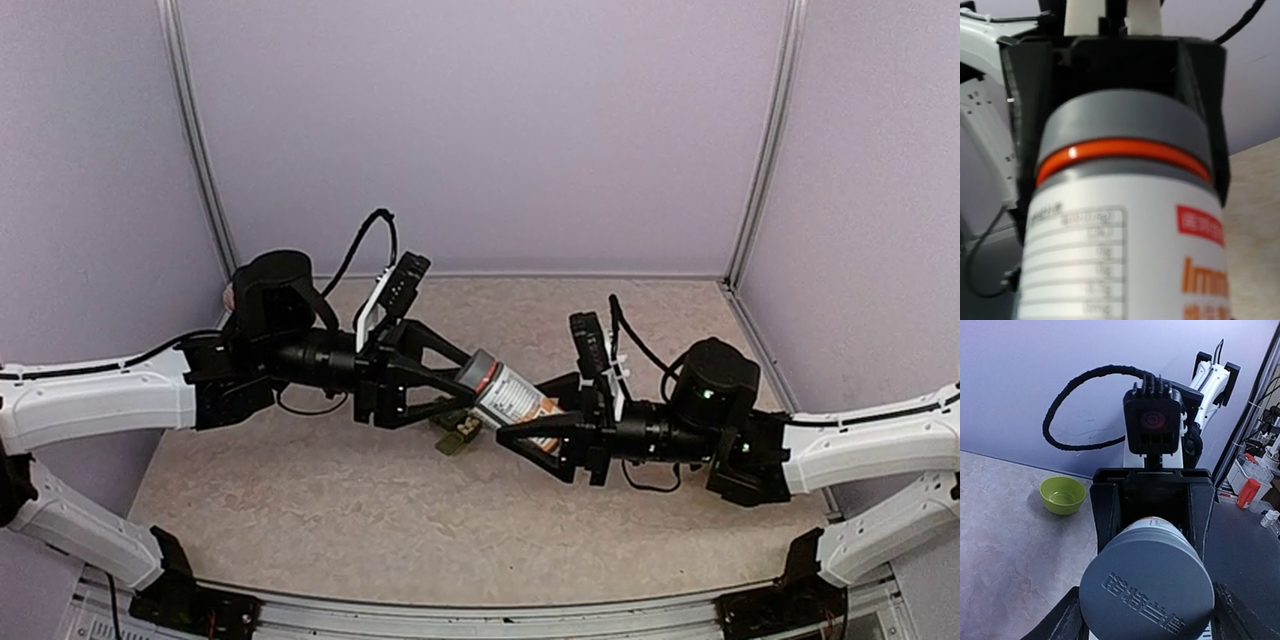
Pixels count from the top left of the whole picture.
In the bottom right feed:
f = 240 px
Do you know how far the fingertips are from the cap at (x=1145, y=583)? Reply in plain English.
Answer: The cap at (x=1145, y=583) is located 2.4 cm from the end effector's fingertips.
